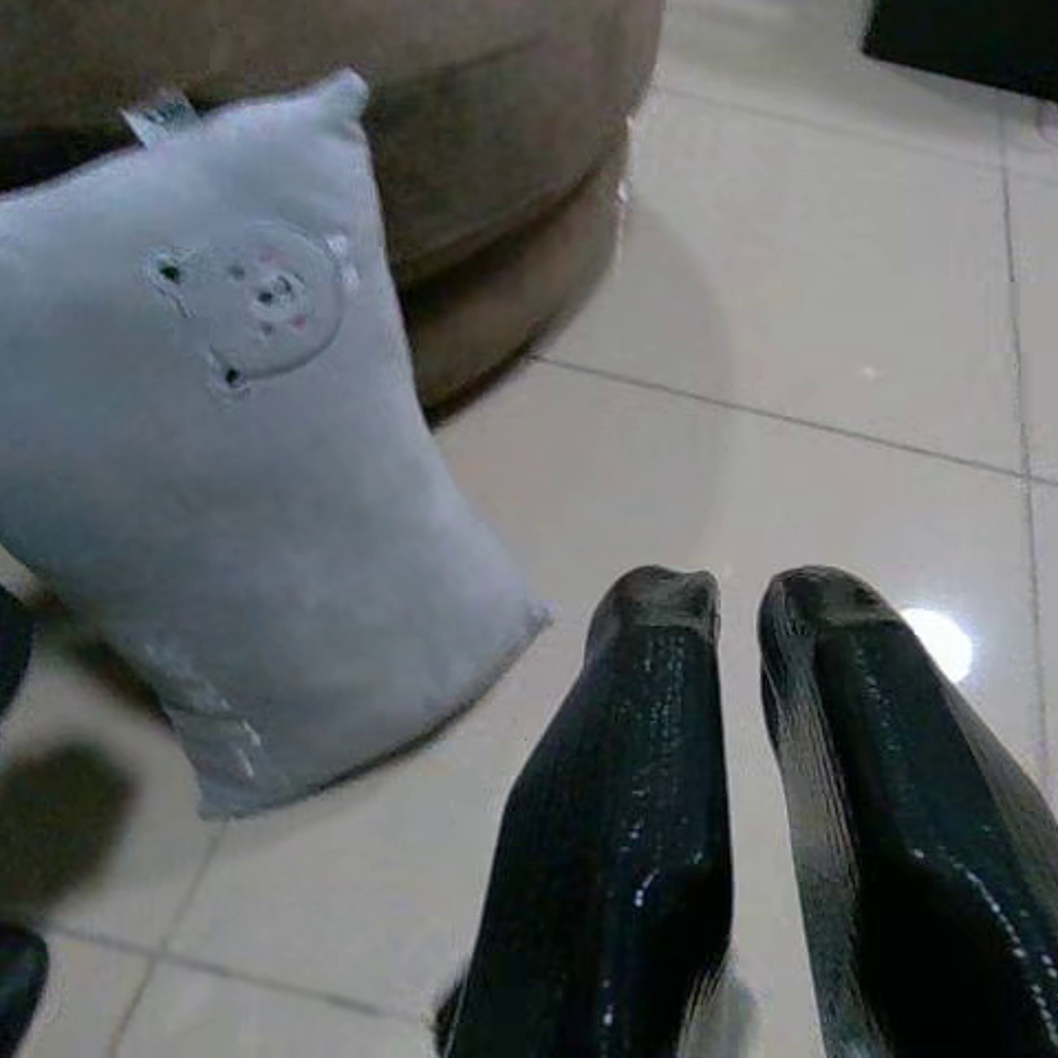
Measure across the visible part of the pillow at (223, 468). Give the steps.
Physical size ≈ 38.3 cm
Edges: (117, 155), (330, 779)
Apparent size = √((330 - 117)² + (779 - 155)²) = 659 px
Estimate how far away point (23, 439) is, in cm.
41.5
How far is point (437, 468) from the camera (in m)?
0.573
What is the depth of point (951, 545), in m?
0.808
